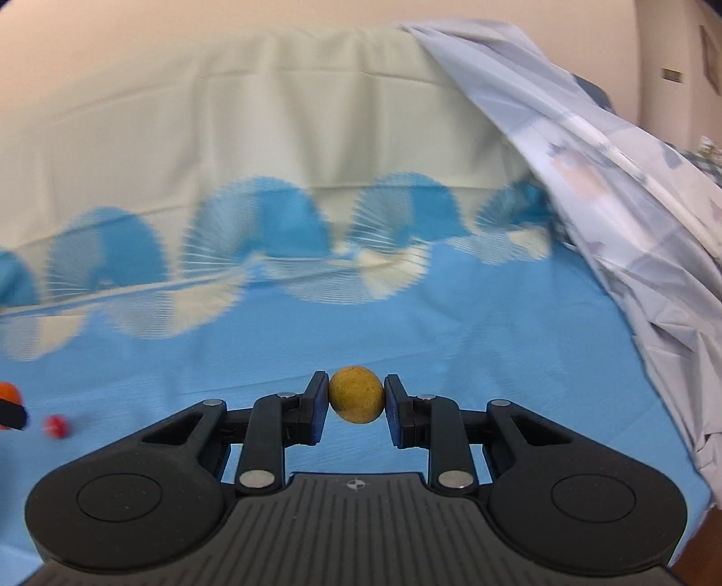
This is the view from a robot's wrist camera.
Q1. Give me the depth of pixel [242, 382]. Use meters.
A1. roughly 0.348 m

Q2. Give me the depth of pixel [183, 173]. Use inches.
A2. roughly 18.7 in

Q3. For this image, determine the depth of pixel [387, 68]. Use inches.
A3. roughly 20.3 in

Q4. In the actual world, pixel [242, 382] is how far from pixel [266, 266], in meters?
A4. roughly 0.228 m

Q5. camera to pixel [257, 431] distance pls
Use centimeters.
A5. roughly 7.6 cm

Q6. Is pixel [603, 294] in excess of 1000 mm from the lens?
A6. nope

